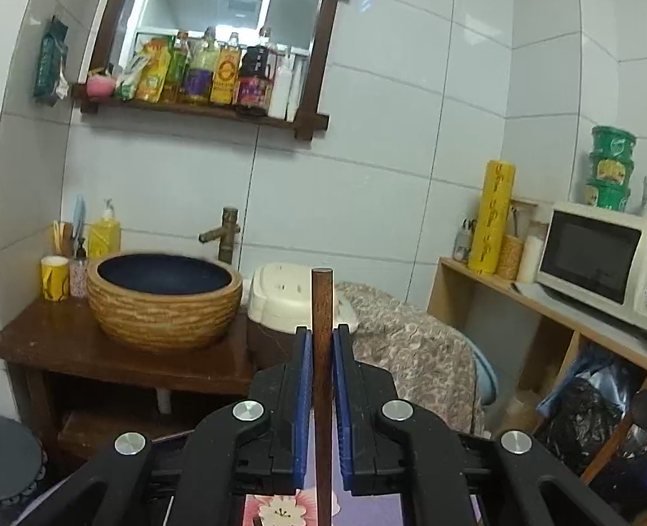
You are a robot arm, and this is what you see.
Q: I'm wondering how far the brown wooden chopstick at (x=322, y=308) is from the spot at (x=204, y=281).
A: About 90.4 cm, straight-line.
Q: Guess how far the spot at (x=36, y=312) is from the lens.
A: Somewhere near 76.4 cm.
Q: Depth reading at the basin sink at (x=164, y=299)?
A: Somewhere near 70.0 cm.
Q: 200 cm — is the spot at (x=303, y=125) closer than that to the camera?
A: yes
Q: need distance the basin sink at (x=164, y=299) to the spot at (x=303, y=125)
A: Straight line: 62.4 cm.
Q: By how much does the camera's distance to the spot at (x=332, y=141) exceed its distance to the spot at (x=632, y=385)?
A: Just about 52.5 cm.
